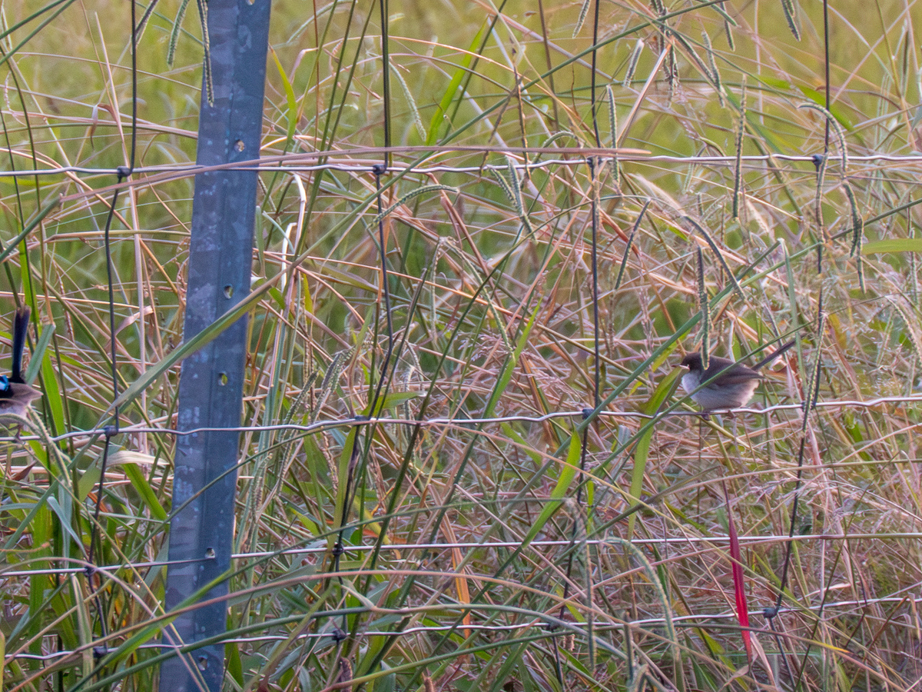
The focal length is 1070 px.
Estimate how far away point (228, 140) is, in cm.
101.1
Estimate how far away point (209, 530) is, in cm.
106.3
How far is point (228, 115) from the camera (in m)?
1.009
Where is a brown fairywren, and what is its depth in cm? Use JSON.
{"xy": [723, 380], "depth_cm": 118.2}
